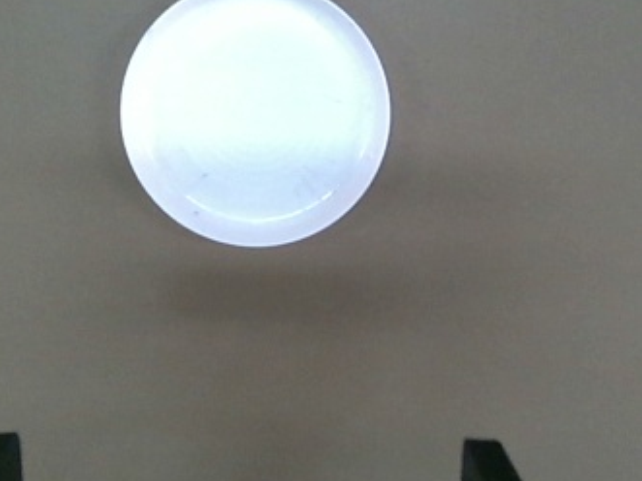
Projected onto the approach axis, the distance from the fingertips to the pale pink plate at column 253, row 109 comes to 36.5 cm.
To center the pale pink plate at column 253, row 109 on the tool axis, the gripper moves 1.7 cm to the left and 6.9 cm up.
